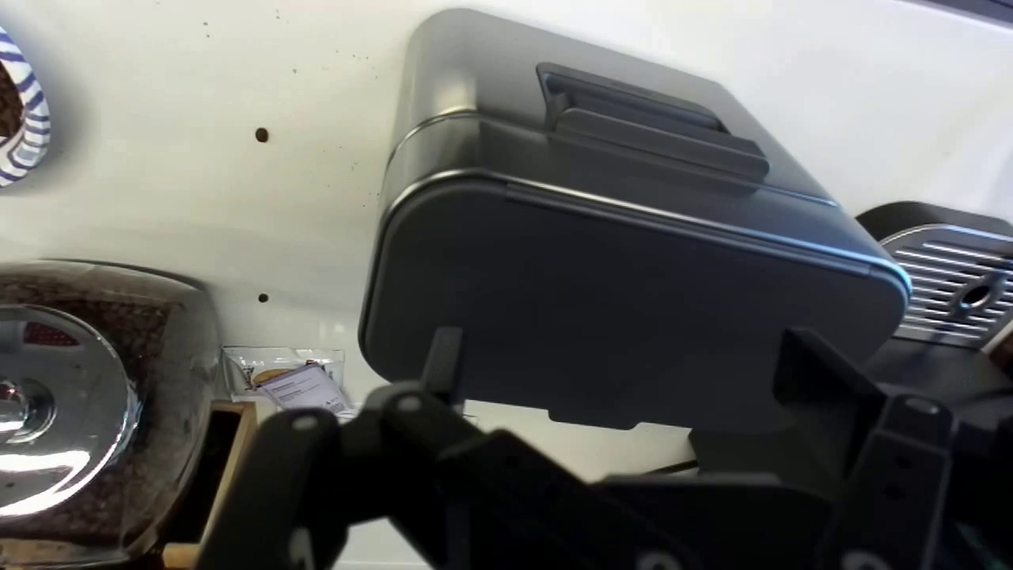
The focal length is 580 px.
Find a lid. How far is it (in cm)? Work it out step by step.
Pixel: (68, 398)
Endpoints: (69, 315), (69, 496)
Apparent size = 496 - 315 = 181 px
True size ≈ 11.0 cm
Distance from the camera = focal length * true size / apparent size = 580 * 11.0 / 181 = 35.2 cm
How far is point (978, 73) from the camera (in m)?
0.42
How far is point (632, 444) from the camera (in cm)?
69.1
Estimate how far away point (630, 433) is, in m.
0.68
